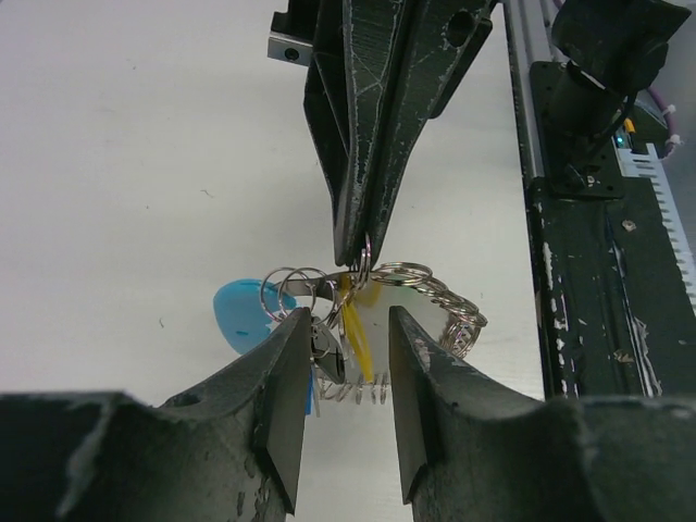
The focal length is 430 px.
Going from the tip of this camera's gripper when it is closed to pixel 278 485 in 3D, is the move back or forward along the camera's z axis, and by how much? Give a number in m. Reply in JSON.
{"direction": "back", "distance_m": 0.067}

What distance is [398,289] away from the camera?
0.160 metres

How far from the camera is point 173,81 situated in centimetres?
50.0

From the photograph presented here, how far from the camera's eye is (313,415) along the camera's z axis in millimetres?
308

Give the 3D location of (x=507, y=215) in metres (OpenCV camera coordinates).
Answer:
(0.143, -0.041, 0.396)

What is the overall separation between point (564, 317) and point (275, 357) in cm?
31.1

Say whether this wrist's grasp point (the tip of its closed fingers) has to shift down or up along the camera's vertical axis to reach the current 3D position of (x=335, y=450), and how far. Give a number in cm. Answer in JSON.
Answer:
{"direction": "down", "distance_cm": 11.4}

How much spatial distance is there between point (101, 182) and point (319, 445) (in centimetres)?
33.4

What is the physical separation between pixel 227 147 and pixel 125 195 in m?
0.111

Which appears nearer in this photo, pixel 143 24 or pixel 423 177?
pixel 423 177

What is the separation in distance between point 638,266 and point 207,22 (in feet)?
1.906

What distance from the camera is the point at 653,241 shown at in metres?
0.373

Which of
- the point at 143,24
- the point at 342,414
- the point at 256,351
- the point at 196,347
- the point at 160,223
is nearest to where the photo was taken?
the point at 256,351

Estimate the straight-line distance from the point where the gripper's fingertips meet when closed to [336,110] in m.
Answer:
0.073

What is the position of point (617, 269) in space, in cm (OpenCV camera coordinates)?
(22.6, 0.8, 36.1)

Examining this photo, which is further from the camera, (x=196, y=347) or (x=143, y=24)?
(x=143, y=24)

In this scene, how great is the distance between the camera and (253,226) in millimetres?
393

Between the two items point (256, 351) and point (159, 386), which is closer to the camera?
point (256, 351)

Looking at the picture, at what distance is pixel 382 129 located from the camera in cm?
13.1

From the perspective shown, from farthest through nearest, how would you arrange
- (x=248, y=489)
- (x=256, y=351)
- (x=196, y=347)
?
(x=196, y=347), (x=256, y=351), (x=248, y=489)

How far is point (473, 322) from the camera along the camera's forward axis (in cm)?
18.3

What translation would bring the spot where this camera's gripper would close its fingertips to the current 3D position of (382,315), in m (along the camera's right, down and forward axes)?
(0.013, 0.002, 0.013)

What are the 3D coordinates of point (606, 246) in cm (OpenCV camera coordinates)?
(22.3, -1.2, 37.3)

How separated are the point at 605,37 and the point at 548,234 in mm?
162

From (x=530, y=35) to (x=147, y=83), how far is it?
0.477 metres

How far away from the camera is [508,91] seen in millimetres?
483

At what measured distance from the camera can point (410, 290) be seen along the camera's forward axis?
0.162m
